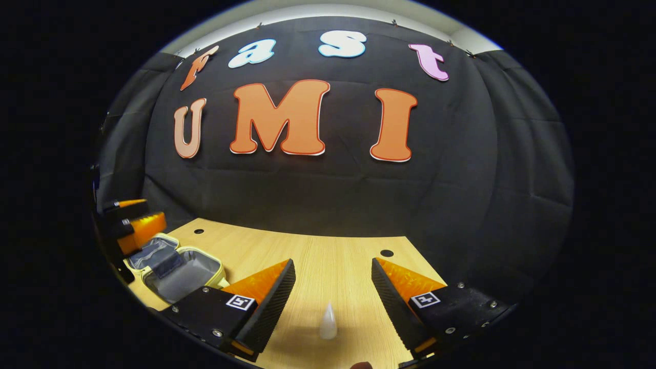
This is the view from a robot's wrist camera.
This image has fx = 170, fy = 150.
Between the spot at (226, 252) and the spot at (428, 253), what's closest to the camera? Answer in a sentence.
Between the spot at (428, 253) and the spot at (226, 252), the nearer to the camera turns out to be the spot at (226, 252).
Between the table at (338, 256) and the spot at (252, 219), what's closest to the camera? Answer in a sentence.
Between the spot at (252, 219) and the table at (338, 256), the nearer to the camera turns out to be the table at (338, 256).
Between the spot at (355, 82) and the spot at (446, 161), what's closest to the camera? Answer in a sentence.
Between the spot at (446, 161) and the spot at (355, 82), the nearer to the camera turns out to be the spot at (355, 82).
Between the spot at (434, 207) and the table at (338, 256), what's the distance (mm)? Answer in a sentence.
The spot at (434, 207) and the table at (338, 256) are 463 mm apart.
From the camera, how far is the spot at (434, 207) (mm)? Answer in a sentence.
The camera sees the spot at (434, 207) at a depth of 605 mm.
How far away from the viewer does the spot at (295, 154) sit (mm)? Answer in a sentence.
The range from the camera to the spot at (295, 154) is 529 mm.
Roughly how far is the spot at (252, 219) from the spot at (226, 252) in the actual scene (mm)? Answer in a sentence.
The 3D distance between the spot at (252, 219) and the spot at (226, 252) comes to 209 mm.
